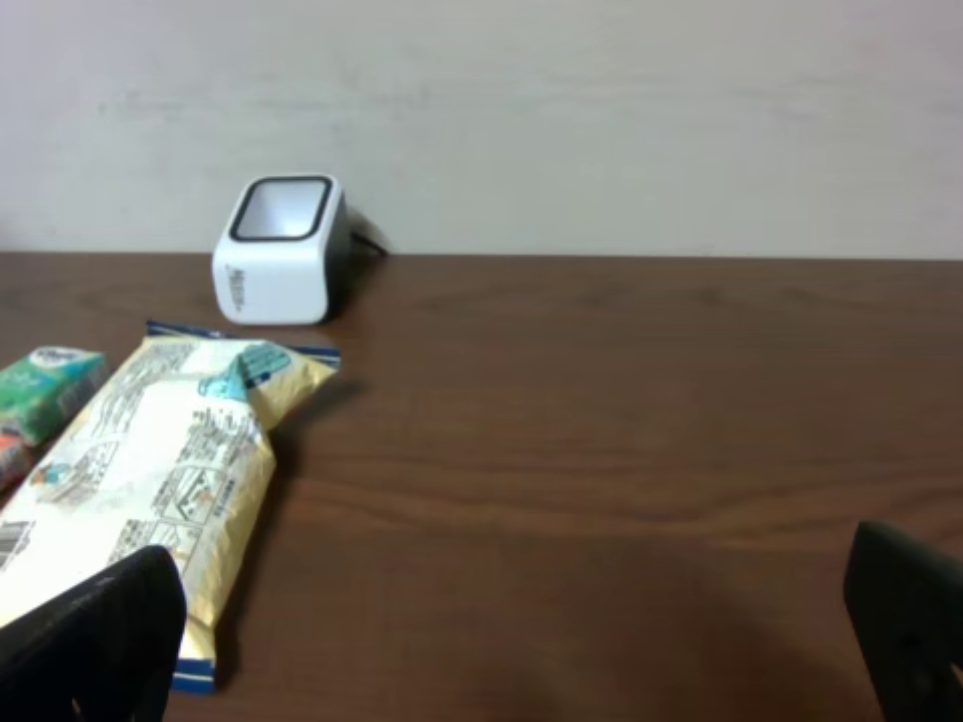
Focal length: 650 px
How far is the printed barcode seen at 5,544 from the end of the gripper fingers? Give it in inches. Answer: Around 11.3 inches.
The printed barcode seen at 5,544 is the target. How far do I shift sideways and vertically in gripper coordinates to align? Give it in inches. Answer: Left by 8.5 inches, down by 4.7 inches.
